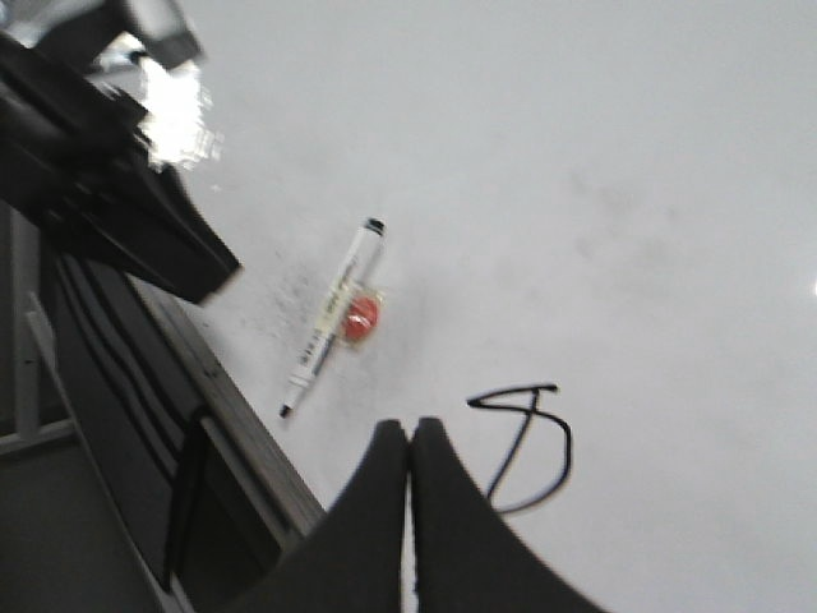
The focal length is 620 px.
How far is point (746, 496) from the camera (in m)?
0.285
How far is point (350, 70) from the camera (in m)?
0.498
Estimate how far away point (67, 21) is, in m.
0.277
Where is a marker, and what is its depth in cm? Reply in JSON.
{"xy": [364, 249], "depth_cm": 41.1}
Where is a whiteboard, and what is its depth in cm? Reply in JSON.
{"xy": [589, 178], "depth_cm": 37.7}
